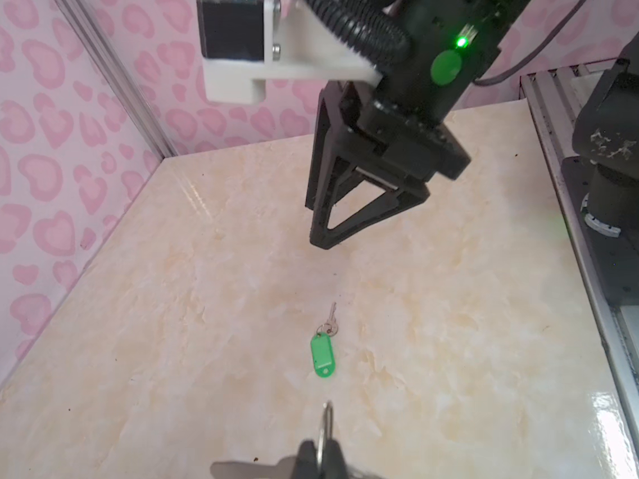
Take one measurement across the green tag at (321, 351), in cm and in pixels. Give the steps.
Real size: about 4.4 cm
Opposite edges: (319, 333), (325, 376)
Apparent size = sqrt((325 - 319)^2 + (376 - 333)^2) = 43 px
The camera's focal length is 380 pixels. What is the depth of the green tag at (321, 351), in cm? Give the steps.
Distance from the camera = focal length * real size / apparent size = 380 * 4.4 / 43 = 38.9 cm
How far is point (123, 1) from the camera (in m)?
0.664
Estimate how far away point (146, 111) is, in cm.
79.8
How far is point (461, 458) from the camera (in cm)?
30.5
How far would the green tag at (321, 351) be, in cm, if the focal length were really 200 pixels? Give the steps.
Distance from the camera = focal length * real size / apparent size = 200 * 4.4 / 43 = 20.5 cm
